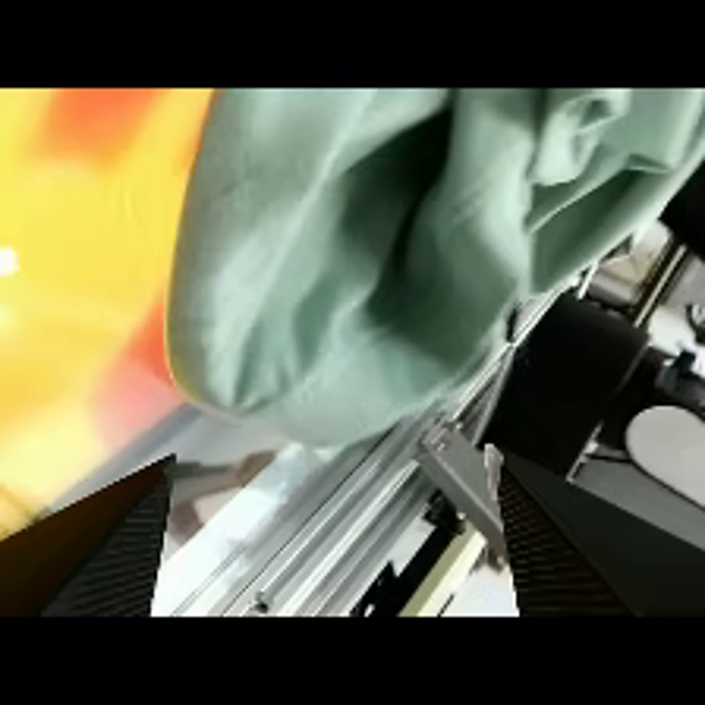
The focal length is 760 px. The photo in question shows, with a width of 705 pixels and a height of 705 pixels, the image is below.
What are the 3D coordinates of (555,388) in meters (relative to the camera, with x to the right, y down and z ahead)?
(0.161, 0.017, 0.538)

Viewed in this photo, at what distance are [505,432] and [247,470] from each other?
346 mm

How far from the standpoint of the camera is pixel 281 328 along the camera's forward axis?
0.750 ft

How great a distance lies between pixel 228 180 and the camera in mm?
165

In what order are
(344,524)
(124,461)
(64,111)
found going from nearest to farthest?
1. (64,111)
2. (124,461)
3. (344,524)

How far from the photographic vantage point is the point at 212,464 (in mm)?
247

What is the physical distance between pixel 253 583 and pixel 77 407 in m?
0.194

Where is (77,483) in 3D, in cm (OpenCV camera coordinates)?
(-6.2, 2.9, 18.6)

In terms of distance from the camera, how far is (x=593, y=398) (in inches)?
20.55

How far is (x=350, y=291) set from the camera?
0.799 ft

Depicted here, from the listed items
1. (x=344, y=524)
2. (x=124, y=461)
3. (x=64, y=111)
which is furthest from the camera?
(x=344, y=524)

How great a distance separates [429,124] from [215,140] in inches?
3.92

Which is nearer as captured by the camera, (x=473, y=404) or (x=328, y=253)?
(x=328, y=253)

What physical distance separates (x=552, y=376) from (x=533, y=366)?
1.5 cm

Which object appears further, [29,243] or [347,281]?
[347,281]

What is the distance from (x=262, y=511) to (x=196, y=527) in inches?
2.15

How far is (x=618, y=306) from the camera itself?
3.023 m

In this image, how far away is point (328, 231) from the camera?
225 millimetres

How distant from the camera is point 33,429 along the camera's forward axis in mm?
163

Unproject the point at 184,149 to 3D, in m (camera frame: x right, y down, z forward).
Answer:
(-0.030, -0.045, 0.157)

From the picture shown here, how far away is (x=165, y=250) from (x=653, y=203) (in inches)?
9.48

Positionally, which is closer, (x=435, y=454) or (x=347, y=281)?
(x=347, y=281)

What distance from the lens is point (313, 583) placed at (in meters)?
0.364
